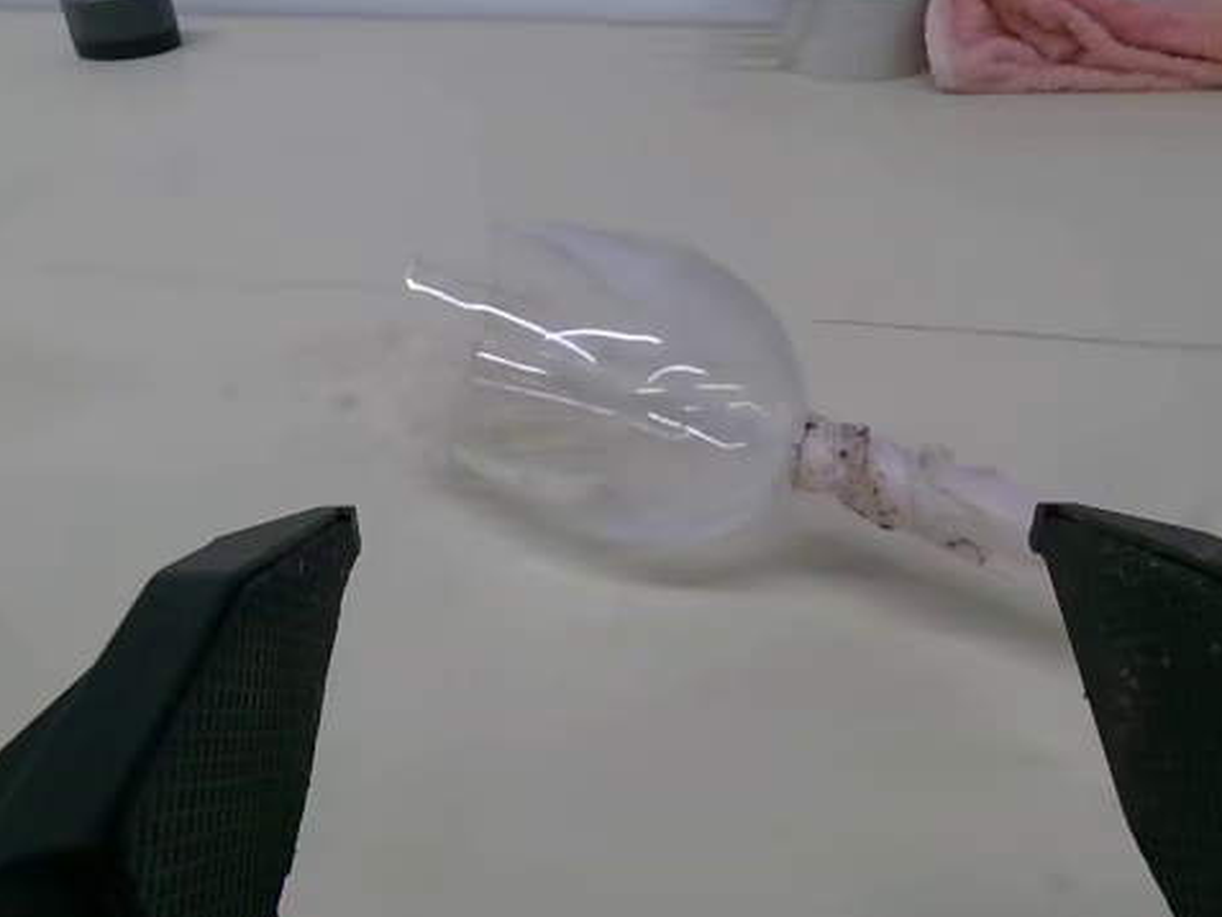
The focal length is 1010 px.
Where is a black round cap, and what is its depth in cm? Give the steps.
Location: (121, 19)
Edge pixels: (70, 29), (173, 8)
Size in pixels = sqrt((173 - 70)^2 + (29 - 8)^2) = 105 px
True size: about 6.2 cm
Depth = focal length * true size / size in pixels = 1010 * 6.2 / 105 = 59.6 cm
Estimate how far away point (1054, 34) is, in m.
0.51
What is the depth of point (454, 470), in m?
0.25
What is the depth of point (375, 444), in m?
0.27
